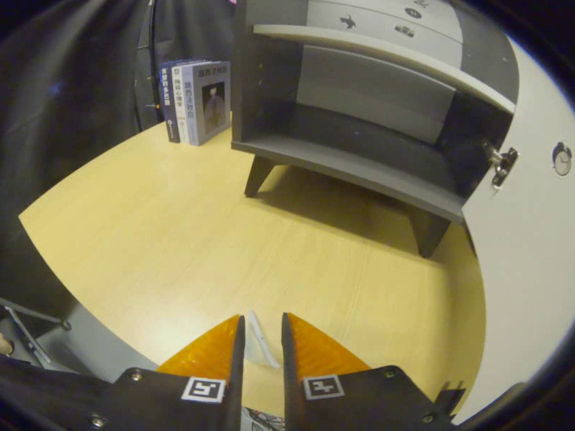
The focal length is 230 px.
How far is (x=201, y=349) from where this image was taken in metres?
0.09

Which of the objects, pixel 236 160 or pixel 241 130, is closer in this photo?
pixel 241 130

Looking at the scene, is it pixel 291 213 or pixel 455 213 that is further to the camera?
pixel 291 213

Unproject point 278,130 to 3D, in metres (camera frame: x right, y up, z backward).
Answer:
(-0.011, 0.156, -0.353)

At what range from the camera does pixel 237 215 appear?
36.8 cm

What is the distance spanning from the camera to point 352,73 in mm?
408

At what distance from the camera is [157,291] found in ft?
0.82

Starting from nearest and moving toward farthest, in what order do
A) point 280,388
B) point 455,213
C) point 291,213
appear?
point 280,388 → point 455,213 → point 291,213

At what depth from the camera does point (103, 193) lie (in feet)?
1.23

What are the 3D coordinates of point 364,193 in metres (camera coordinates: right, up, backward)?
(0.155, 0.053, -0.451)

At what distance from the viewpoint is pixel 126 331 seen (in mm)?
201

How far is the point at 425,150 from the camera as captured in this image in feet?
1.34

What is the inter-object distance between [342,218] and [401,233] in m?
0.12

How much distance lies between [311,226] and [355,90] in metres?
0.37

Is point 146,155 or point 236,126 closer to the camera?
point 236,126

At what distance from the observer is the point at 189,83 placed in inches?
16.15

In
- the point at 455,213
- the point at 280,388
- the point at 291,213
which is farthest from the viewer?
the point at 291,213

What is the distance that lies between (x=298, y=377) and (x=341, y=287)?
233 millimetres

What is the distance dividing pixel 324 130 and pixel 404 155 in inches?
5.87

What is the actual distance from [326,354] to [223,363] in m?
0.05

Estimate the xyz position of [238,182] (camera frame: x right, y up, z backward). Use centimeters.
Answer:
(-9.1, 7.3, -43.3)

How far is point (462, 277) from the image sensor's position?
0.33 metres

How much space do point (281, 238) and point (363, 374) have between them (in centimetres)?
28.1
